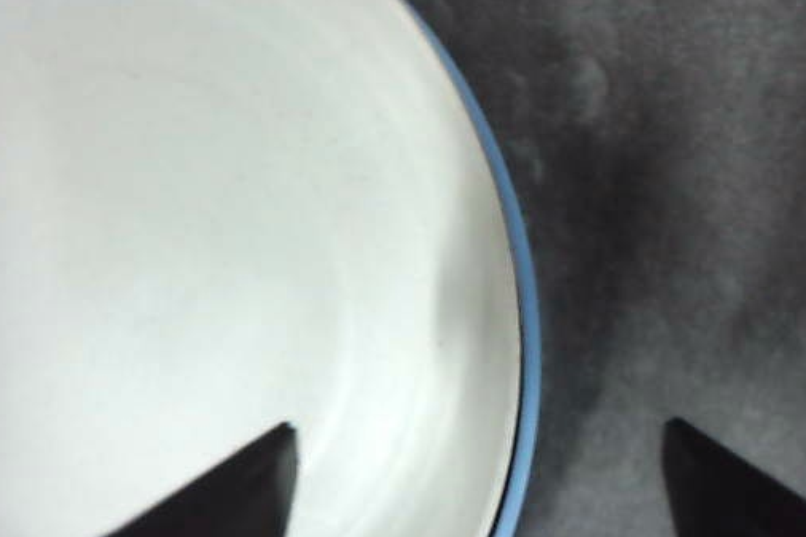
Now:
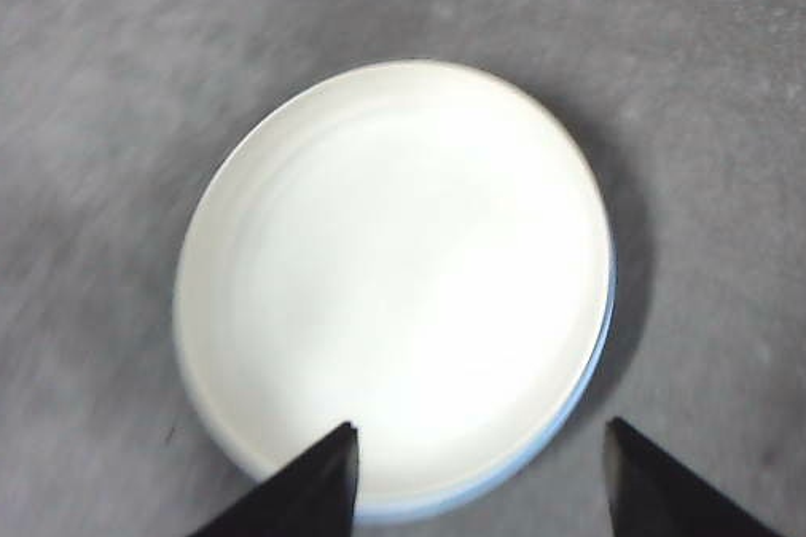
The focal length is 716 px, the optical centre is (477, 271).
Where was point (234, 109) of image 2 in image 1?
out of view
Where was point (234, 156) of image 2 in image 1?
out of view
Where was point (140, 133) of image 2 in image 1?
out of view
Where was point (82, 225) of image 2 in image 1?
out of view
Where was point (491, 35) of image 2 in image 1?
out of view
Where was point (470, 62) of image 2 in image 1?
out of view
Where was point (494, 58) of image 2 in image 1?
out of view
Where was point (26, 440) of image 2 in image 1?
out of view
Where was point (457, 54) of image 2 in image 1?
out of view
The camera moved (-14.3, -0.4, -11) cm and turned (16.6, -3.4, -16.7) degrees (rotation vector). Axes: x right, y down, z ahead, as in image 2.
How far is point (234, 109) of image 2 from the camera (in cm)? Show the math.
Same point in image 1: out of view, so can't triangulate
Estimated depth ≈ 42.0 cm
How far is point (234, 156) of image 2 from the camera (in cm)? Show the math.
Same point in image 1: out of view, so can't triangulate
Estimated depth ≈ 36.1 cm
